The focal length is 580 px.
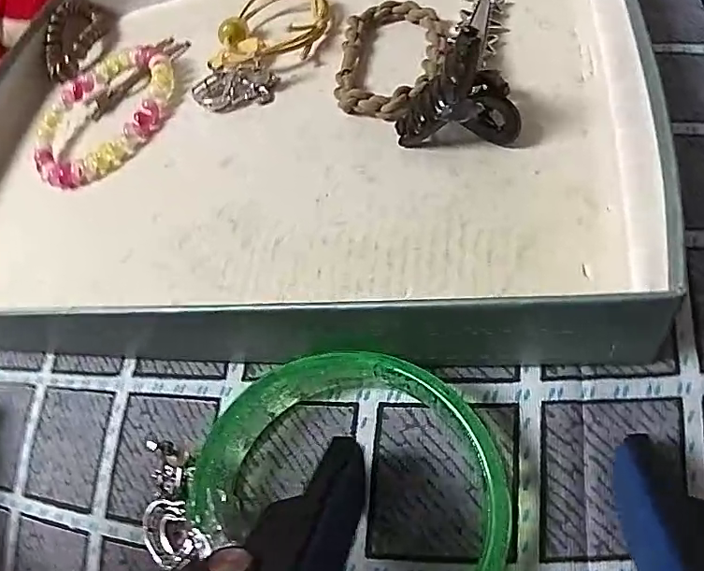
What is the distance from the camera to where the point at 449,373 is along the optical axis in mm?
136

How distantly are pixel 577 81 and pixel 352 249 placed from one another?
0.093m

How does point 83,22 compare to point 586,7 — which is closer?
point 586,7

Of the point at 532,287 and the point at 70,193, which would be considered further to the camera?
the point at 70,193

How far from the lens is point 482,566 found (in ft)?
0.344

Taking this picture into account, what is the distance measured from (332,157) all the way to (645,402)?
0.116 meters

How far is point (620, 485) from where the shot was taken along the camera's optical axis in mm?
101

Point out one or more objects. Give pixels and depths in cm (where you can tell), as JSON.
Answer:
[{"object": "green bangle", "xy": [353, 501]}, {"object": "jewelry tray", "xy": [279, 314], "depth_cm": 12.0}]

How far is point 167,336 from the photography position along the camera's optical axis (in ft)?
0.464

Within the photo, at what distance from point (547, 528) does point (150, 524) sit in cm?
10.2

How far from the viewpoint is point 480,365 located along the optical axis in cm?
13.5

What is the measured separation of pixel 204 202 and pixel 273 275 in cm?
4.3

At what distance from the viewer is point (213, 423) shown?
0.488ft

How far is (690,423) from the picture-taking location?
0.112m

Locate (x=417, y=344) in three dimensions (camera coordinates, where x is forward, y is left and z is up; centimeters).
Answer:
(12.5, -1.4, -1.3)

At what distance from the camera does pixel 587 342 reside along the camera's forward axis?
0.113 meters

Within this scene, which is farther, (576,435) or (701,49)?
(701,49)

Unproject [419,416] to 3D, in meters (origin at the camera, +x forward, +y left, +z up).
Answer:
(0.134, -0.015, -0.031)
